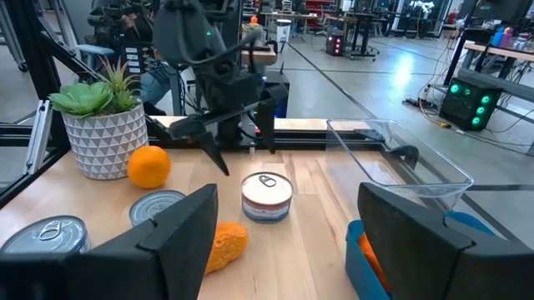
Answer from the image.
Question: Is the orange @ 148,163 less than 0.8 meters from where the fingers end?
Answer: Yes.

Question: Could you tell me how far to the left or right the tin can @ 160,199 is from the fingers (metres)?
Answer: 0.174 to the left

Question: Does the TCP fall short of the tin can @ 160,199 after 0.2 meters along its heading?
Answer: Yes.

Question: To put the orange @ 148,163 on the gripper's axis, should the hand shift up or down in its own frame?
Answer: down

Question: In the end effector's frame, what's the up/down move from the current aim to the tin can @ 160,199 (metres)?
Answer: 0.167 down

